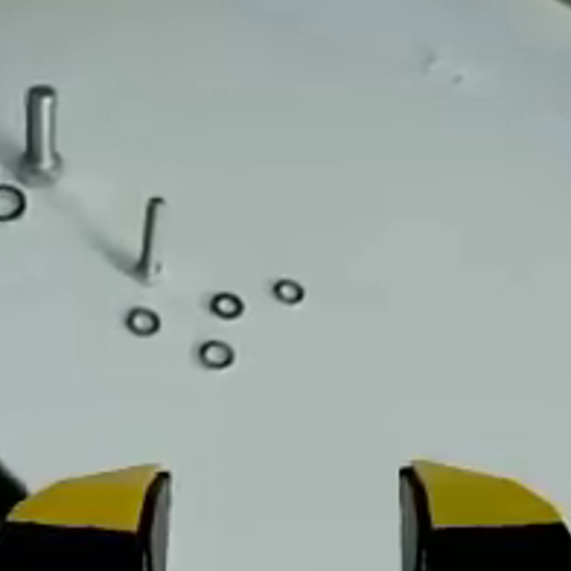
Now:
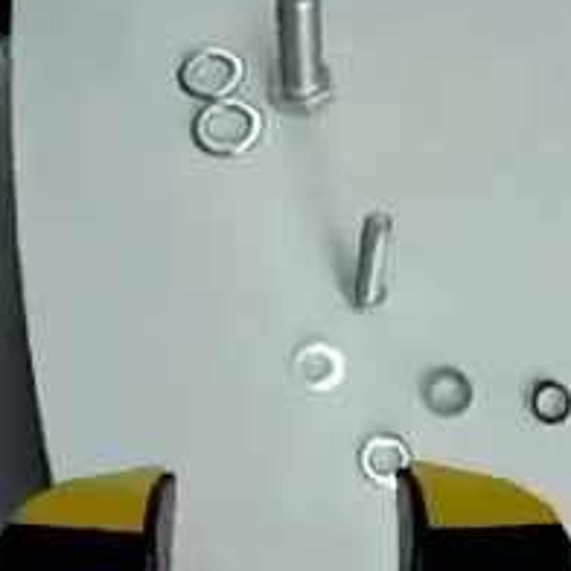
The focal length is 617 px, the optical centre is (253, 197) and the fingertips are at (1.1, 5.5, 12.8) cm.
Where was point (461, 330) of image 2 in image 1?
[221, 269]
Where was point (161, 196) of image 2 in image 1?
out of view
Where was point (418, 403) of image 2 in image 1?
[211, 317]
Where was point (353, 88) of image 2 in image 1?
[77, 161]
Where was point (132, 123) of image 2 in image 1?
out of view
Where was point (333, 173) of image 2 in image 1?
[90, 214]
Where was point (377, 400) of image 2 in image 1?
[189, 326]
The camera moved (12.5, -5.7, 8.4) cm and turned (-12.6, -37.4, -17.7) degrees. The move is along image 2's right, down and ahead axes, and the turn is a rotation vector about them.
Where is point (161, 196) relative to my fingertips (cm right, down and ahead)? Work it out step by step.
In image 1: out of view, so can't triangulate
Estimated depth ≈ 28.2 cm
Right of the camera = (x - centre x) × depth / focal length = (161 - 253) × 28.2 / 617 = -4.2 cm
Down from the camera = (y - centre y) × depth / focal length = (196 - 197) × 28.2 / 617 = 0.0 cm
From the fingertips = (right, down, depth) - fingertips = (-4.2, 0.0, 28.2) - (1.1, 5.5, 12.8) = (-5.3, -5.5, 15.4) cm
If I closed now, would that point be between the fingertips? no
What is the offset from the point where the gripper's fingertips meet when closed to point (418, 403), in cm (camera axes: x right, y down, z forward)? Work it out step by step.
In image 1: (211, 317)
Lens distortion: large, but it has little effect on this depth
Without the rotation = (211, 317) rotated by (12.6, 37.4, 17.7) degrees = (631, 235)
Disparity in x = 631 - 418 = 213 px
Pixels from centre = 631 - 253 = 378 px
Depth = (focal length × move right - pixels from centre × move ahead) / disparity = (617 × 12.5 - 378 × 8.4) / 213 = (7712.5 - 3175.2) / 213 = 4537.3 / 213 = 21.3 cm
Right of the camera ≈ 6.1 cm
Down from the camera ≈ 7.6 cm
From the fingertips = (right, down, depth) - fingertips = (6.1, 7.6, 21.3) - (1.1, 5.5, 12.8) = (5.0, 2.1, 8.5) cm
If I closed now, would that point be between the fingertips? no
